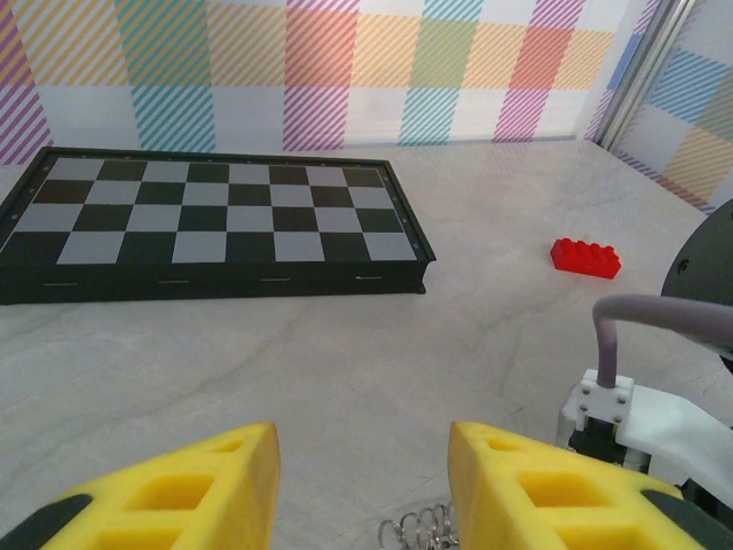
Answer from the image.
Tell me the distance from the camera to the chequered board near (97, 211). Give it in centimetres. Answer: That's 37.8cm.
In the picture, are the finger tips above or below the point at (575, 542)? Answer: The finger tips appear above the point at (575, 542) in the picture.
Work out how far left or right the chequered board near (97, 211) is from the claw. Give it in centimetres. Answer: 22.2cm left or so.
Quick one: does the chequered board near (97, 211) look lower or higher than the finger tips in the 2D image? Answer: The chequered board near (97, 211) is higher in the 2D image.
